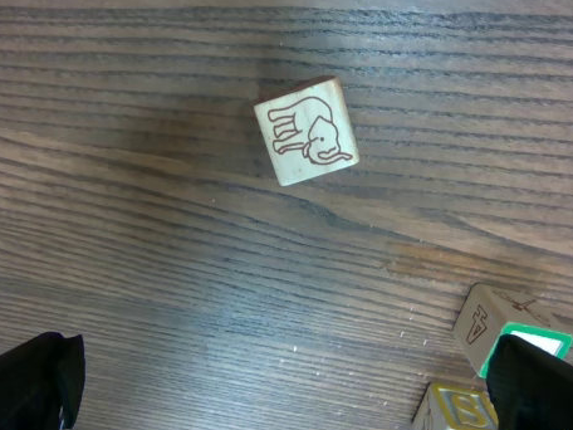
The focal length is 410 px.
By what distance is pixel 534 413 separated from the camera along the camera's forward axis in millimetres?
80

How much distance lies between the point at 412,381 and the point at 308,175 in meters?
0.135

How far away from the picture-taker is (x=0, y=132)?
0.553ft

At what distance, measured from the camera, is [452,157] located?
0.174 metres

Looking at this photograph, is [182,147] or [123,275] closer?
[182,147]

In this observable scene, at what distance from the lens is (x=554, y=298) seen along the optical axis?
198mm

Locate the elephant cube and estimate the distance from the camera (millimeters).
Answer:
(304, 132), 139 millimeters

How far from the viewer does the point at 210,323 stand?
0.661 ft

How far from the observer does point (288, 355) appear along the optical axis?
0.208 metres

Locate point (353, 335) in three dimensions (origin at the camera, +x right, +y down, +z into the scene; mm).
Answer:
(33, 60, 204)

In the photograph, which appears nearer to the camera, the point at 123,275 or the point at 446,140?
the point at 446,140

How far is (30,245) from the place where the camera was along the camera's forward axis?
7.34 inches

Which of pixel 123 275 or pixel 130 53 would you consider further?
pixel 123 275

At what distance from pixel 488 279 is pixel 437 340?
3.9 cm

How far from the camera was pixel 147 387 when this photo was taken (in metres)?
0.215

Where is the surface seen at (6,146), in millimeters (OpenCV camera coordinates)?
(-121, -30, 170)

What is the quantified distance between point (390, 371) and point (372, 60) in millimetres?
151

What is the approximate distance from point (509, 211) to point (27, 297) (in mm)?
231
